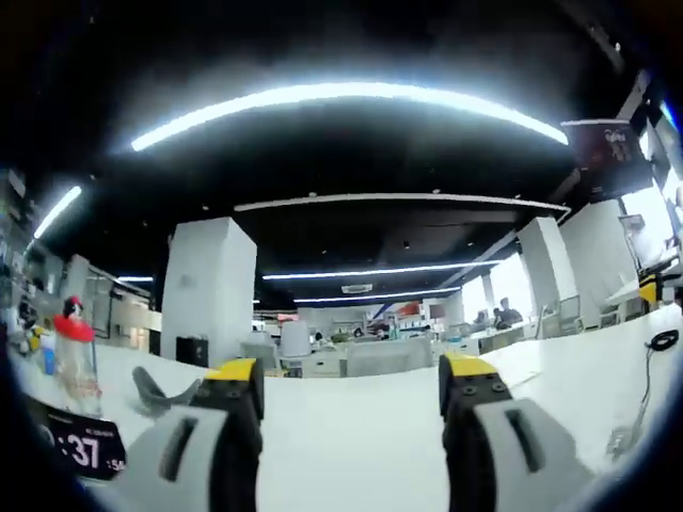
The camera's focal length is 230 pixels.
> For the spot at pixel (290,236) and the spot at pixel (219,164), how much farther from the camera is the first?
I'd say 1.61m.
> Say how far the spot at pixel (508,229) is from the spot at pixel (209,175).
About 5.79m apart.
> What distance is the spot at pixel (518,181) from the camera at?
That's 2.80m.
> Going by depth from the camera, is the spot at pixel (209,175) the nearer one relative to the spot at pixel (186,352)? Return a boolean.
False
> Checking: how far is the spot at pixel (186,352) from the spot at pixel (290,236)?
It comes to 2.60m.
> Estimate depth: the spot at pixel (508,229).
Looks like 4.19m.
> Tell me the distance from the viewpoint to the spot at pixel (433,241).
The depth is 4.44m.
